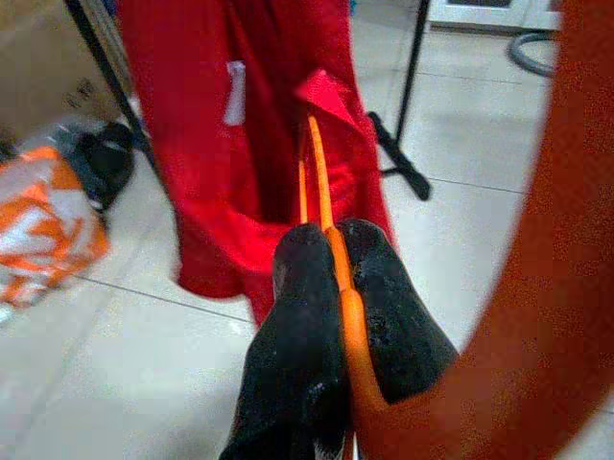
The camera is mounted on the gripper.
In camera coordinates, pixel (x=205, y=331) has a depth of 84 centimetres.
From the viewpoint of this photo, pixel (x=81, y=18) is 65 centimetres away.
In the comparison between pixel (x=517, y=14) and pixel (x=560, y=339), the closer to the camera is pixel (x=560, y=339).
